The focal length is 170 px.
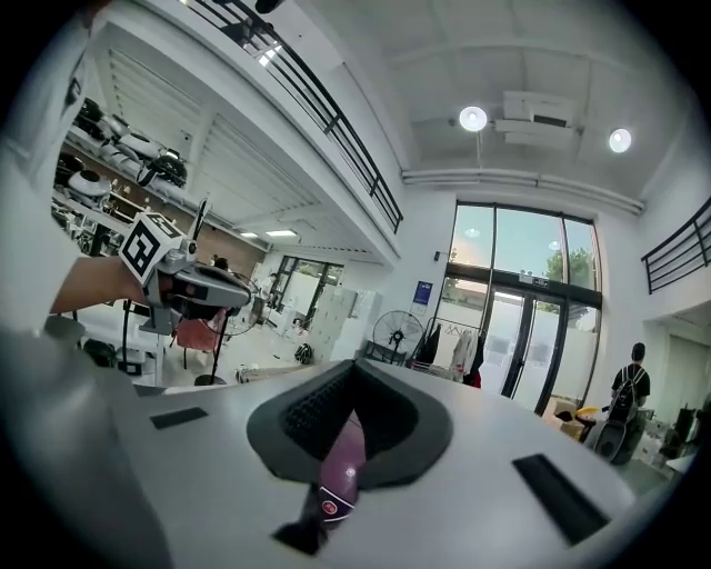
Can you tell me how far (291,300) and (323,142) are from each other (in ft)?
14.647

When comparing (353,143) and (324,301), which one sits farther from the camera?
(324,301)

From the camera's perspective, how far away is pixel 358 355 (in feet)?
10.131

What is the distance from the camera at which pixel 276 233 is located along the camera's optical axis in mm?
3682

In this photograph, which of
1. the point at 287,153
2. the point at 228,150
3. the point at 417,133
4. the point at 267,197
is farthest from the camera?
the point at 417,133

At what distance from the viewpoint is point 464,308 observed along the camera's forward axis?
2908mm

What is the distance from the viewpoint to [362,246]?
3863 mm

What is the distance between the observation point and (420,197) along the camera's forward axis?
3911mm

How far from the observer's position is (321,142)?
1.434m

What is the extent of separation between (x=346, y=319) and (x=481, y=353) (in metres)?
2.512

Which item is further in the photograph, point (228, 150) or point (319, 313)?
point (319, 313)

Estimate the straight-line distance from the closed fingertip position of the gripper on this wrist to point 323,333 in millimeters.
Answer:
3672

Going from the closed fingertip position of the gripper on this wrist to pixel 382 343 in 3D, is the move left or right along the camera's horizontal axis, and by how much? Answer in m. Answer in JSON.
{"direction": "right", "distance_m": 0.527}

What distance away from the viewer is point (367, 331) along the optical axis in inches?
126.79

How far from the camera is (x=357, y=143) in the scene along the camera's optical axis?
7.354 feet

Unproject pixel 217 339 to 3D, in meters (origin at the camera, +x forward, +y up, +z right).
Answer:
(1.757, -0.780, -1.819)

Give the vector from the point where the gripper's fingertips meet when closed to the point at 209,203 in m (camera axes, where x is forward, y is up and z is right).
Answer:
(0.886, 0.643, -1.136)

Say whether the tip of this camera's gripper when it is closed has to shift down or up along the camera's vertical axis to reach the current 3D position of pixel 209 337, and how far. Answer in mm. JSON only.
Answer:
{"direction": "down", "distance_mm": 681}

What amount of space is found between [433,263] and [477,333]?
158.1 centimetres

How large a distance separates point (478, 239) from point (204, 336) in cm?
503.4

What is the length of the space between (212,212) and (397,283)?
244.40 inches

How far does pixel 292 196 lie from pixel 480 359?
4017 mm

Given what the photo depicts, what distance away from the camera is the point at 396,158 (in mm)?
3618

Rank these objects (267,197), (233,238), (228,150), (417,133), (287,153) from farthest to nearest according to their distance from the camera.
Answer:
(233,238)
(417,133)
(267,197)
(228,150)
(287,153)

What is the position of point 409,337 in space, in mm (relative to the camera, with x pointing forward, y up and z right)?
(3031, -1096, 1006)

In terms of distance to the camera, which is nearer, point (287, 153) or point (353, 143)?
point (287, 153)

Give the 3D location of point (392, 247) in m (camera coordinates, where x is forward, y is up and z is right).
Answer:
(3.291, 0.653, 0.724)
